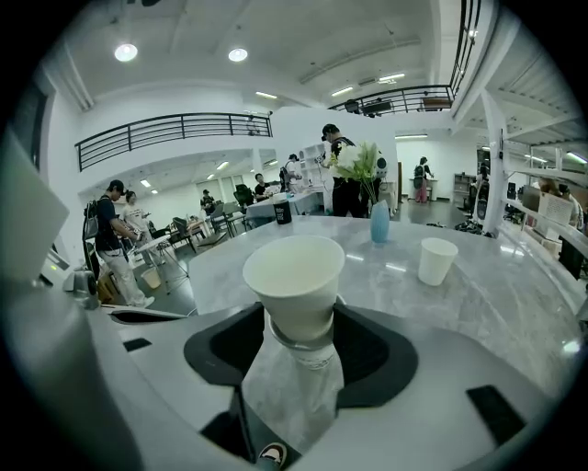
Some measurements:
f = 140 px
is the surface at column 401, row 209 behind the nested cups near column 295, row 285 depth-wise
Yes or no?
Yes
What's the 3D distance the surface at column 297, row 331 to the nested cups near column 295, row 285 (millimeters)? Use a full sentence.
As the crow flies, the surface at column 297, row 331 to the nested cups near column 295, row 285 is 48 mm.
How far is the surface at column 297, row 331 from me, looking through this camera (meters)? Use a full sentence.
The camera sees the surface at column 297, row 331 at a depth of 0.098 m.
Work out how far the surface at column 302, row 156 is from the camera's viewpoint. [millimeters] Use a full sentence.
The surface at column 302, row 156 lies at roughly 3827 mm from the camera.
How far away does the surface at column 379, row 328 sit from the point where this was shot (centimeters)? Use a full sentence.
The z-distance from the camera to the surface at column 379, row 328 is 6.2 cm.
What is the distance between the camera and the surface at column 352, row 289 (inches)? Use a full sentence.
The estimated depth of the surface at column 352, row 289 from the camera is 9.7 in.
